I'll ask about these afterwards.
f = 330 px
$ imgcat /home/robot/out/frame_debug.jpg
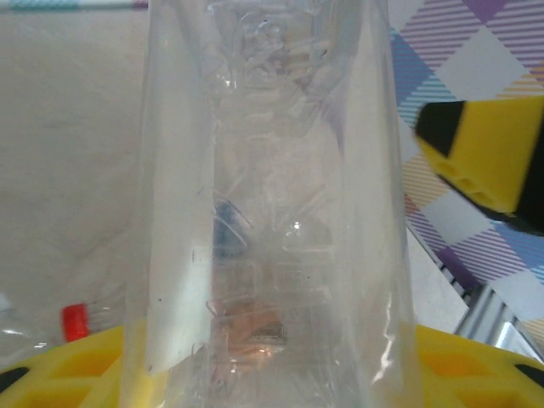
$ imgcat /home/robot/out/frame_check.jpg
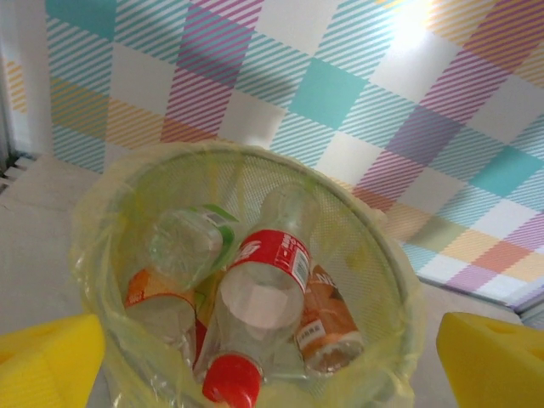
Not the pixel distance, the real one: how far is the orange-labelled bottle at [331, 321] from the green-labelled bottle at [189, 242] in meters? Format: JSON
{"estimate_m": 0.134}
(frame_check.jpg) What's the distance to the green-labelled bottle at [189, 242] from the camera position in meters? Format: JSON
{"estimate_m": 0.264}
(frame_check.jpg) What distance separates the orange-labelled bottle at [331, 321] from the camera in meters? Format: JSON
{"estimate_m": 0.278}
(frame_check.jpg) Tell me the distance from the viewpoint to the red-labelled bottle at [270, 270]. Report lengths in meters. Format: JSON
{"estimate_m": 0.230}
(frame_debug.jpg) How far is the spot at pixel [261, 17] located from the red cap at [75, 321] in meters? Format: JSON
{"estimate_m": 0.271}
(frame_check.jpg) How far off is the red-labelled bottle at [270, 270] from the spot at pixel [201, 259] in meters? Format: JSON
{"estimate_m": 0.061}
